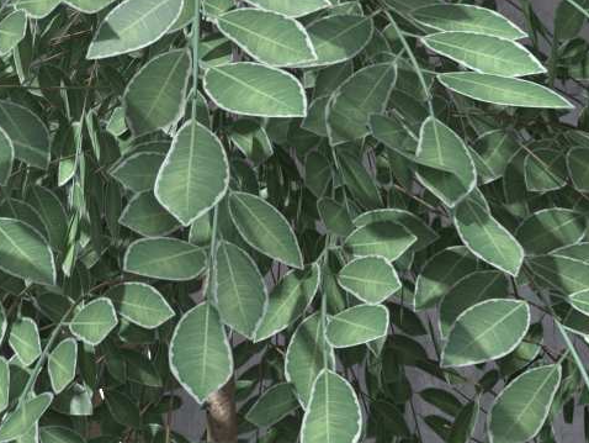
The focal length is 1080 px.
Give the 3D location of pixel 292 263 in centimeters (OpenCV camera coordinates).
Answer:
(0, 3, 71)

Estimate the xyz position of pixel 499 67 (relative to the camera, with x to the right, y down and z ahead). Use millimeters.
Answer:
(126, -92, 698)

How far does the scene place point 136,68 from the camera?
45.6 inches

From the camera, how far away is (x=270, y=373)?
1262 mm

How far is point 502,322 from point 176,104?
0.78ft

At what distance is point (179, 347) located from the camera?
60 cm

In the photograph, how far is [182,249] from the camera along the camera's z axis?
0.62 metres

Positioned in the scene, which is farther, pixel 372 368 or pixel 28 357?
pixel 372 368

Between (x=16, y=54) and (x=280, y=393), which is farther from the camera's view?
(x=16, y=54)

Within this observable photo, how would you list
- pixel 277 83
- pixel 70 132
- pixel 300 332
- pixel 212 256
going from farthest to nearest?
1. pixel 70 132
2. pixel 300 332
3. pixel 212 256
4. pixel 277 83

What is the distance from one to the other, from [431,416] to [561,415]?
2810 millimetres

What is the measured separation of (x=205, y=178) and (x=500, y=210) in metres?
0.33

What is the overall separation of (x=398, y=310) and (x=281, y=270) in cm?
318

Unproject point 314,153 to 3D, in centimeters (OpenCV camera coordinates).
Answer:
(1, -5, 77)

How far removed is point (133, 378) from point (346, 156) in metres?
0.48

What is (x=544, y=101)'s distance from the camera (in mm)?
650

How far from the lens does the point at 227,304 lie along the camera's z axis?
671 mm

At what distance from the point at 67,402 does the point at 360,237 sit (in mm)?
545

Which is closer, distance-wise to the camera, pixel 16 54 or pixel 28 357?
pixel 28 357

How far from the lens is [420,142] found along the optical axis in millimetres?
660

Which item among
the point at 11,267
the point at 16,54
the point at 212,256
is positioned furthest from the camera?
the point at 16,54

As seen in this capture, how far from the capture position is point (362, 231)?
687mm

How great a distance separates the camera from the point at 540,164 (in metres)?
0.84
